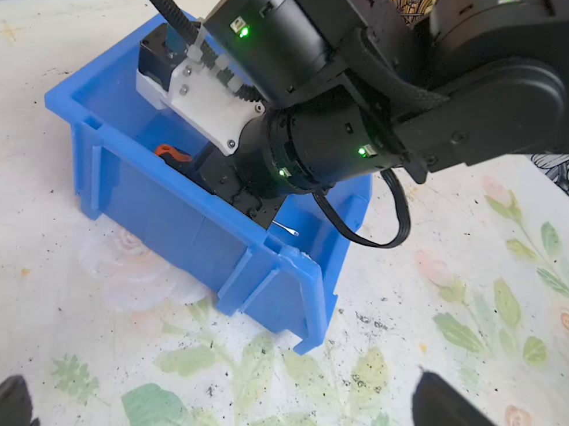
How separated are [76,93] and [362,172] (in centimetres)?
18.6

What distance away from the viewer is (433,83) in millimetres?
166

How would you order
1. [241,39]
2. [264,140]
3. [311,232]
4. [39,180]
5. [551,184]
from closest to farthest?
[241,39] < [264,140] < [39,180] < [311,232] < [551,184]

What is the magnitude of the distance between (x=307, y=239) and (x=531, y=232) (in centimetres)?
32.0

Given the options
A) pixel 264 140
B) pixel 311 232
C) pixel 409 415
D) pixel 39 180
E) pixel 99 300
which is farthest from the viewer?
pixel 311 232

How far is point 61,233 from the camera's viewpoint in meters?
0.296

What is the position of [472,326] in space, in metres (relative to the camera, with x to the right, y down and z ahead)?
(0.179, 0.101, 0.427)

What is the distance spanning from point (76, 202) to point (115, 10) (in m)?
0.271

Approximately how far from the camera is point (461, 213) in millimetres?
508

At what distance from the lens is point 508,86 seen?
149 mm

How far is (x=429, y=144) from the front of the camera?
0.179m

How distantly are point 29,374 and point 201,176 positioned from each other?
0.169m

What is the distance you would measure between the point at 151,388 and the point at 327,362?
144 millimetres

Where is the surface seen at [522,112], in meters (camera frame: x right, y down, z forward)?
(0.086, -0.036, 0.156)

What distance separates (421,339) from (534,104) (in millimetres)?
282

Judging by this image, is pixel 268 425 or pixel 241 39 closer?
pixel 241 39

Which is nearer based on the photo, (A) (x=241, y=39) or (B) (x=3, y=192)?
(A) (x=241, y=39)

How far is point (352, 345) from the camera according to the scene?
35.9 centimetres

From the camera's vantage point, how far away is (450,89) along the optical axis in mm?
161

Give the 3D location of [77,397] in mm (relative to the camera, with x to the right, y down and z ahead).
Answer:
(-140, 115, 253)

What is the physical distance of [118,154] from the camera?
9.05 inches

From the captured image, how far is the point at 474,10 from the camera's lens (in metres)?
0.158

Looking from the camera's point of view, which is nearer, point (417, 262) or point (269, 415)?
point (269, 415)
